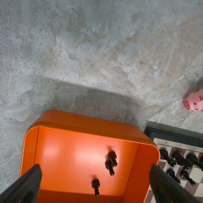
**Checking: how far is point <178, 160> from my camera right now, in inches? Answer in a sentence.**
I'd estimate 8.4 inches.

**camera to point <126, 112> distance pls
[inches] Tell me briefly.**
8.2 inches or so.

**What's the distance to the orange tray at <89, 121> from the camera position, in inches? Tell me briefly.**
Roughly 7.0 inches.

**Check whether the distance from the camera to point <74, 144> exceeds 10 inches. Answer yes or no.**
no

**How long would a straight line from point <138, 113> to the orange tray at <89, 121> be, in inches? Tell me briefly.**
Somewhere around 3.7 inches.

